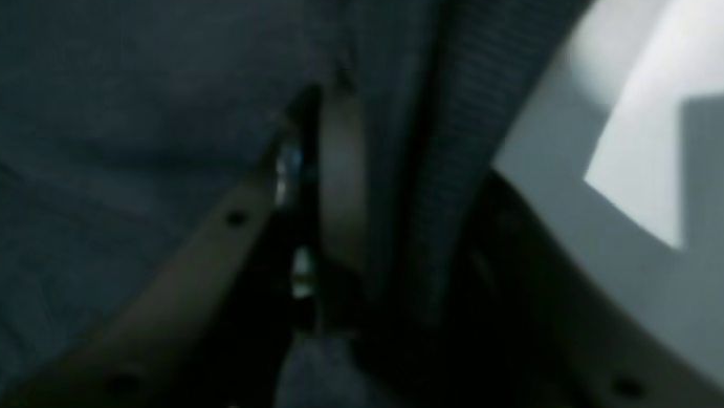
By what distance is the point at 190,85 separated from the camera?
145 mm

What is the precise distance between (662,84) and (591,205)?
0.087ft

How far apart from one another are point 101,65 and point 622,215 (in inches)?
5.38

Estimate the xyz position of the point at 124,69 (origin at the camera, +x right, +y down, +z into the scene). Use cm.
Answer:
(-6.3, -3.6, 15.3)

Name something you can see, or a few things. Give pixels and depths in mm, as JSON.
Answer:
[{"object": "black T-shirt", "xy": [119, 12], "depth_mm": 149}]

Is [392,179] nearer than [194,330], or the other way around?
[194,330]

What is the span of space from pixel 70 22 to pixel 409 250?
0.12m

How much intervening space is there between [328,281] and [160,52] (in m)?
0.09

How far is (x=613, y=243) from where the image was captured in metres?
0.11

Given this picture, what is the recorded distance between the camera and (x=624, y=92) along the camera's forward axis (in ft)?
0.34

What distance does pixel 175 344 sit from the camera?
0.06m

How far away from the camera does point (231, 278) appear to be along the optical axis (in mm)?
73

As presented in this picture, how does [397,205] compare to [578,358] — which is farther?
[397,205]

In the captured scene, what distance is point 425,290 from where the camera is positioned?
0.10 meters

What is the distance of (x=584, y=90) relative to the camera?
0.11 m

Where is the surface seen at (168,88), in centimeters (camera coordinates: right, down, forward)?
(-5.0, -3.0, 14.8)

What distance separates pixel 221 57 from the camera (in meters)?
0.14

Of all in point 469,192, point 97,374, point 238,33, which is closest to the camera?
point 97,374
